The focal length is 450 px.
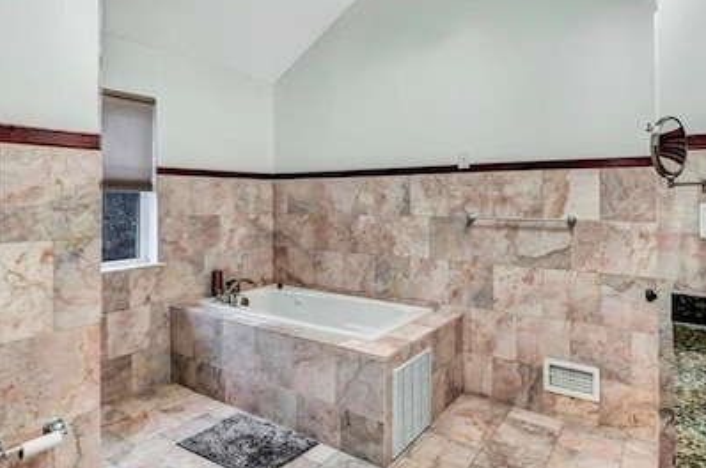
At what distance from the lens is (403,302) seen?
3.41 m

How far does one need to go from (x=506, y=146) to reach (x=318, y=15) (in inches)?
72.0

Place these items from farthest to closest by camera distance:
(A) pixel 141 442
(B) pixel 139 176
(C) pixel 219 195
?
(C) pixel 219 195 > (B) pixel 139 176 > (A) pixel 141 442

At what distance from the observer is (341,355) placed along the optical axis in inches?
97.9

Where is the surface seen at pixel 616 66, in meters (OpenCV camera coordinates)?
(1.51, -0.98, 2.58)

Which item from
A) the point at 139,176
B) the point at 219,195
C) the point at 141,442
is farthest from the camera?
the point at 219,195

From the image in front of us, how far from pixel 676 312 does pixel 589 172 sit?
48.9 inches

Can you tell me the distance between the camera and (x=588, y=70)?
105 inches

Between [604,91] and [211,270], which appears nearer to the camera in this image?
[604,91]

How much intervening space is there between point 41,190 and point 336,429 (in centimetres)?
189

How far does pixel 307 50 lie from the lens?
3.76 meters

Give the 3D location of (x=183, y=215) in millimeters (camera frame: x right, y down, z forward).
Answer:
(-1265, -151, 3320)

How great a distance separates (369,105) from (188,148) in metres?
1.44

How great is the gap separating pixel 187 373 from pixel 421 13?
3093 mm

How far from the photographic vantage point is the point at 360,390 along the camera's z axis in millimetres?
2431

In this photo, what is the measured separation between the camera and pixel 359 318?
3.46 metres

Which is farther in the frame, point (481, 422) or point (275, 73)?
point (275, 73)

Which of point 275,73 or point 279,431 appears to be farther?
point 275,73

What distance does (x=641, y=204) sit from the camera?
2558 mm

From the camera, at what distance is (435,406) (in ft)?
9.33

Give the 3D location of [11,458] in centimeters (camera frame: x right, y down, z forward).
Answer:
(-92, 59, 124)

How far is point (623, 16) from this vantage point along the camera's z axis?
2527 mm

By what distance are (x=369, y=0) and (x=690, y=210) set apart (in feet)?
8.99
